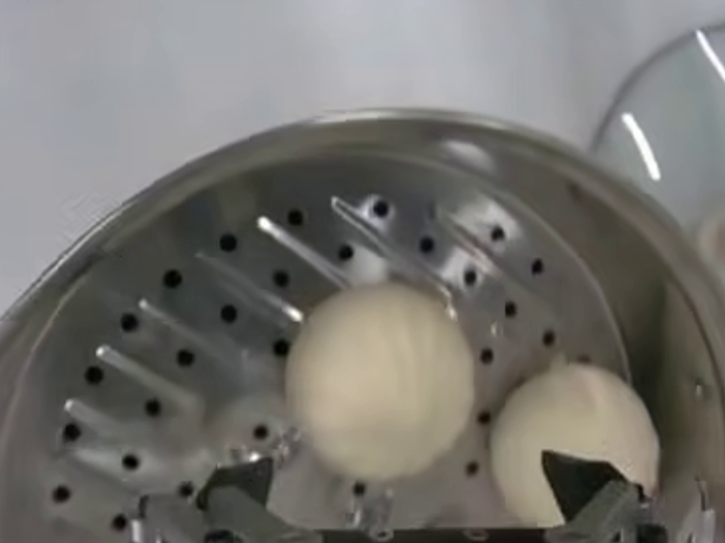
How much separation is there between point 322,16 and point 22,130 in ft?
0.51

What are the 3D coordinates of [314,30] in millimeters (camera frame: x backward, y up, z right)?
(-346, 122, -24)

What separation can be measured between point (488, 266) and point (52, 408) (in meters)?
0.19

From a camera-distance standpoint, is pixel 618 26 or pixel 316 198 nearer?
pixel 316 198

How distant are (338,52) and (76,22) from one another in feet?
0.41

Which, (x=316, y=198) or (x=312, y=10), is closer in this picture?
(x=316, y=198)

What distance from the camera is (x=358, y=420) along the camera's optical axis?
24.9 cm

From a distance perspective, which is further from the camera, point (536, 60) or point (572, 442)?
point (536, 60)

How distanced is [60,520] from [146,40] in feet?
0.70

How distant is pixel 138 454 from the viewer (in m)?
0.27

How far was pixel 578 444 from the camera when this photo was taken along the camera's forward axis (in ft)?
0.92

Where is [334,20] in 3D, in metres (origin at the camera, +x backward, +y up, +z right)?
(-0.350, 0.129, -0.014)

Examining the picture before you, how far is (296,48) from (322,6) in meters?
0.03

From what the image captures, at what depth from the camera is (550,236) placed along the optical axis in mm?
308

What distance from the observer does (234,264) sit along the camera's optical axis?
27.4 cm

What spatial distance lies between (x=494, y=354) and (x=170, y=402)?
14.5cm

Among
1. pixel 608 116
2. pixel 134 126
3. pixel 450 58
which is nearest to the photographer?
pixel 134 126

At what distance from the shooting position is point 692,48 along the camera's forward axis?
0.47 metres

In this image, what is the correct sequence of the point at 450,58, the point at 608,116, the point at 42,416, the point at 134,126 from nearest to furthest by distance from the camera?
the point at 42,416 → the point at 134,126 → the point at 450,58 → the point at 608,116

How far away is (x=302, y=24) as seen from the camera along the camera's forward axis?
34.4cm

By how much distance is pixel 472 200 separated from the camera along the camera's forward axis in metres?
0.30

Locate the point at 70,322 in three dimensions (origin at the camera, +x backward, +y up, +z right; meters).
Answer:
(-0.256, -0.020, -0.112)

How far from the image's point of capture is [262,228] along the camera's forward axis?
10.87 inches
